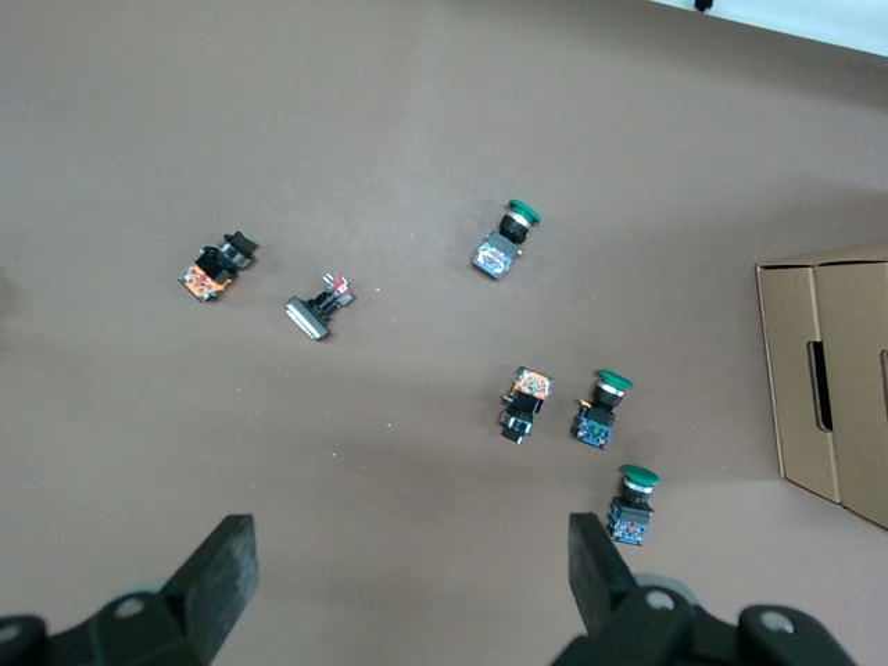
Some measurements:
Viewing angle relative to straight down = 4 degrees
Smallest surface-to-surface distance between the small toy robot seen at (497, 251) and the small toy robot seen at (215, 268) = 222 mm
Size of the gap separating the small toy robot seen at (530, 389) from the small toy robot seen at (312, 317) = 188 mm
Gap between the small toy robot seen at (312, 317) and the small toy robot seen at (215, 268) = 57 mm
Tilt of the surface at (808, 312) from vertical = 1 degree
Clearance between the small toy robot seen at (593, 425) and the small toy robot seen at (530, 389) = 39 mm
